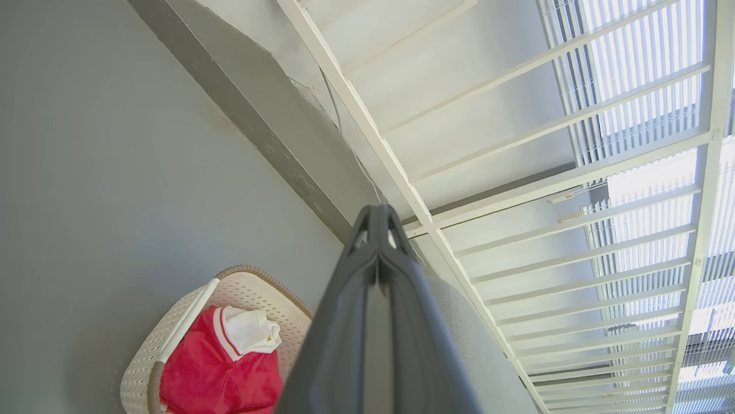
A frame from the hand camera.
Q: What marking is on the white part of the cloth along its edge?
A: Red stripe
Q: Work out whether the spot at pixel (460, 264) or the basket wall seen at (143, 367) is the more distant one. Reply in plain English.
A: Probably the spot at pixel (460, 264).
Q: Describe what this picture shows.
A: A dark gripper points toward a gray wall, with a light-colored basket of red and white cloth at the bottom and a white barred frame on the right.
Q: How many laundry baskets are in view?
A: There is one laundry basket.
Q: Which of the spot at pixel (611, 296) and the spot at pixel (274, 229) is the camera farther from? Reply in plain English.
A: It's the spot at pixel (611, 296).
